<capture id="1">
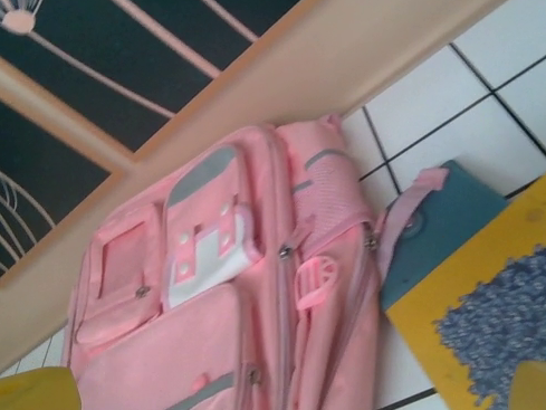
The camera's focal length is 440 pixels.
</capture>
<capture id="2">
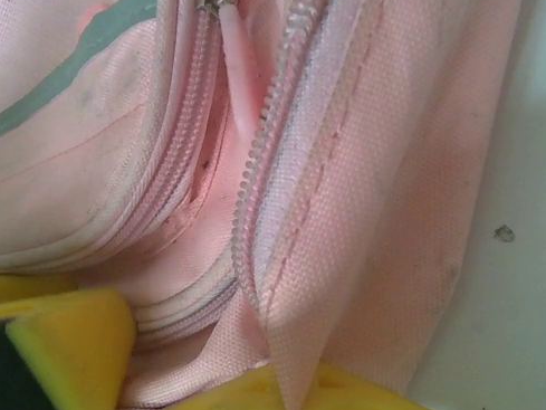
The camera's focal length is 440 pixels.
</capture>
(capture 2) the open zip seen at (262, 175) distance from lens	3.1 inches
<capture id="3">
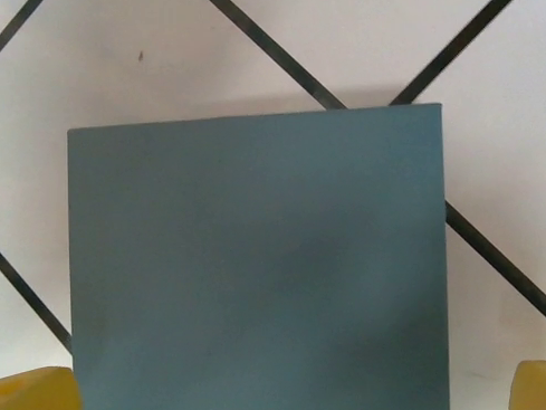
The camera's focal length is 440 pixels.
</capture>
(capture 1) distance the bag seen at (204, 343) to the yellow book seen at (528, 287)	8.7 inches
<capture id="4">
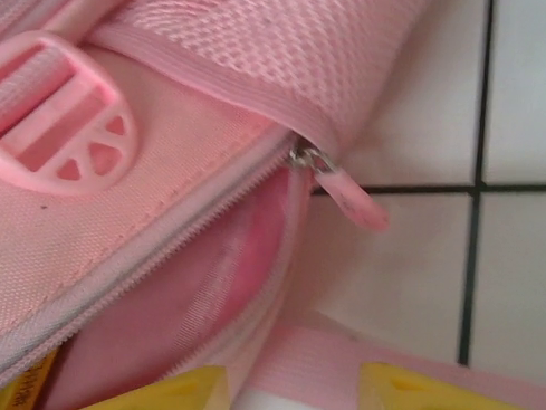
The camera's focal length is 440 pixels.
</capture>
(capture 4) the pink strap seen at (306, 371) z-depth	6.3 inches
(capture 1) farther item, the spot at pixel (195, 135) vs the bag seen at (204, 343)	the spot at pixel (195, 135)
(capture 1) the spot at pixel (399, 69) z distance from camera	18.1 inches
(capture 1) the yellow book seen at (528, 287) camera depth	9.1 inches
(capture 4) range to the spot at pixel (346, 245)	6.7 inches
